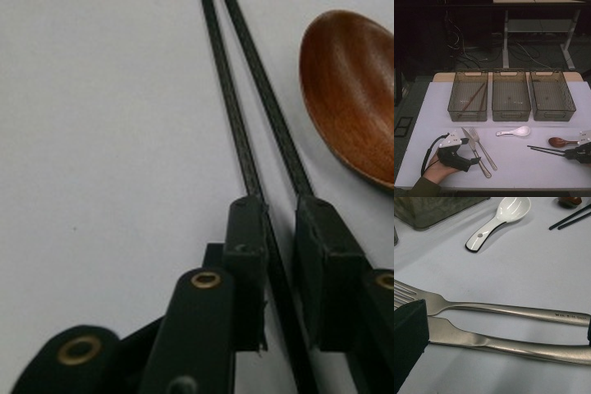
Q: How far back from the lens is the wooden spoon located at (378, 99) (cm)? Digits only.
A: 11.1
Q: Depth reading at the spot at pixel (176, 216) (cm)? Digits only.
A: 11.8
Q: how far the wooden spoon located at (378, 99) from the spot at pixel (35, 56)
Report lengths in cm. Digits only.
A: 13.5
